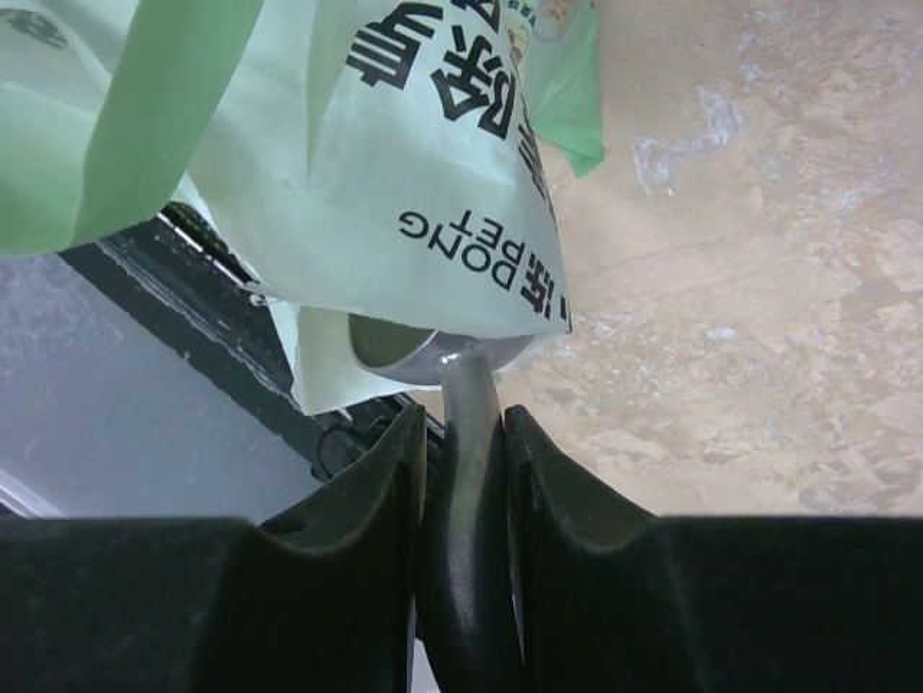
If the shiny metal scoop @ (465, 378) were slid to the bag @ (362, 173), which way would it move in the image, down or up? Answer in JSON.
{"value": "up"}
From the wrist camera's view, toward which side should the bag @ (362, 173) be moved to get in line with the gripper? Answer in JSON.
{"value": "right"}
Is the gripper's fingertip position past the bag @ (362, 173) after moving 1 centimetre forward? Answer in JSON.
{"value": false}
